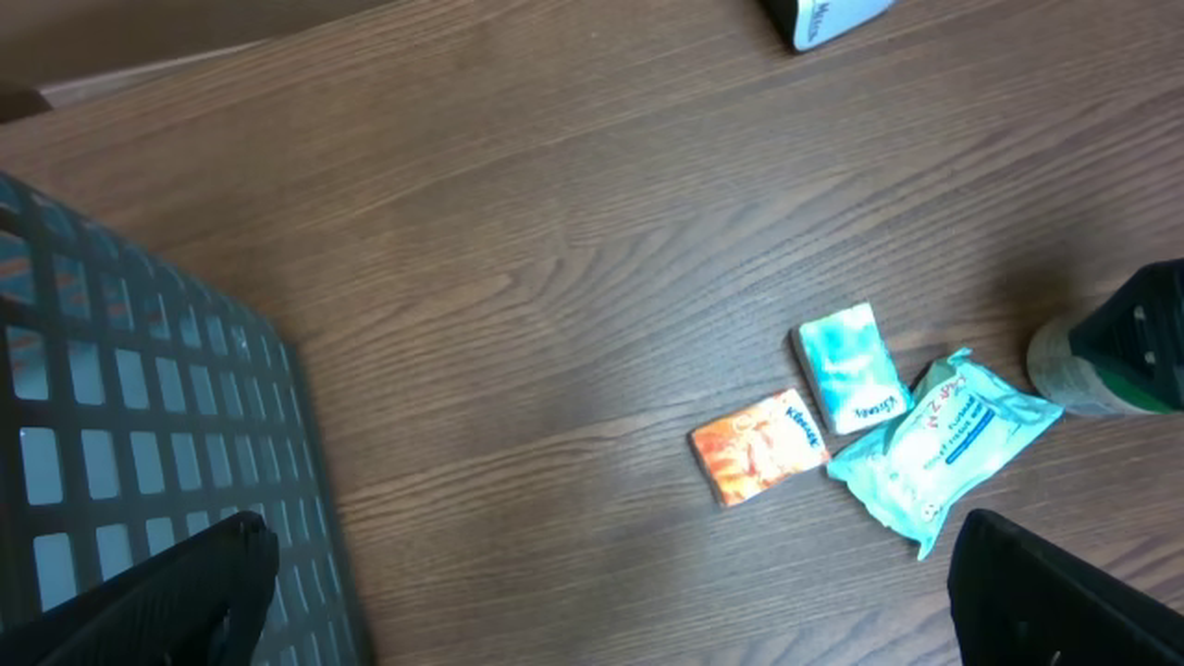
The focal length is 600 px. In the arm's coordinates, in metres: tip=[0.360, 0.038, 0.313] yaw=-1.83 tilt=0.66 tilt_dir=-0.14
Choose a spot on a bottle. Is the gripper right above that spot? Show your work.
Bottle: at (1085, 361)
Spot straight below the gripper: (632, 475)
Error right in the picture ≈ 0.258 m
Error up in the picture ≈ 0.068 m
Picture right, in the arm's axes = (cos(yaw), sin(yaw)) = (cos(-1.83), sin(-1.83)) = (-0.256, -0.967)
Picture up, in the arm's axes = (-sin(yaw), cos(yaw)) = (0.967, -0.256)
Move = error right · picture right + error up · picture up = 0.258 · (-0.256, -0.967) + 0.068 · (0.967, -0.256) = (0.000, -0.267) m
Target = tip + move = (0.360, 0.038) + (0.000, -0.267) = (0.360, -0.229) m
Distance to move = √(0.000² + (-0.267)²) = 0.267 m
Lined up (within 0.02 m)? 0.267 ≥ 0.02, so no
